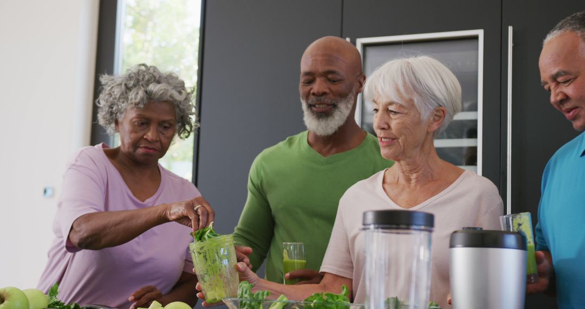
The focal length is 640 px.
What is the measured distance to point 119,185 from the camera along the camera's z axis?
2.05 m

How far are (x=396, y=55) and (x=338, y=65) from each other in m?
0.95

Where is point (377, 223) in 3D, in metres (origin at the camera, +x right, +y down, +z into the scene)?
(0.11, 0.09, 0.80)

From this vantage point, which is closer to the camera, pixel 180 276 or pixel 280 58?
pixel 180 276

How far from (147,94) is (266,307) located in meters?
1.23

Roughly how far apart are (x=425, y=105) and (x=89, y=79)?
8.48ft

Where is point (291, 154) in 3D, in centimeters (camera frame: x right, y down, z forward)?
(0, 0, 221)

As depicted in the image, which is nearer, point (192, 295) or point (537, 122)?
point (192, 295)

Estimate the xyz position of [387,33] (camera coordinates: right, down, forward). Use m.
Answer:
(0.45, -0.58, 3.07)

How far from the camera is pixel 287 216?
6.95ft

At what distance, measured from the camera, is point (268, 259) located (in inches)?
86.0

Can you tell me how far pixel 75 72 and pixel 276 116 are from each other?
1.25 meters

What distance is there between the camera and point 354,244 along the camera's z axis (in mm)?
1647

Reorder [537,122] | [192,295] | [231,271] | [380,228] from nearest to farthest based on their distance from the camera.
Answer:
[380,228]
[231,271]
[192,295]
[537,122]

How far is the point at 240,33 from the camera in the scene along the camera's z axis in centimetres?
336

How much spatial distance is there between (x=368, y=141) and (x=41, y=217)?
7.45 feet

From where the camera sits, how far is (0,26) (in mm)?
3828

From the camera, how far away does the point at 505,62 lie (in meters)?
2.87

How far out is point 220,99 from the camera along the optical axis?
3.34 meters

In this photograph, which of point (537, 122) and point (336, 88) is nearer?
point (336, 88)

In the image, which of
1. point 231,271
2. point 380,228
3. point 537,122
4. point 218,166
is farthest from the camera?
point 218,166

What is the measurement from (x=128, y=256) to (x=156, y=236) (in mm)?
122

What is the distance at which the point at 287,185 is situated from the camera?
2139 mm
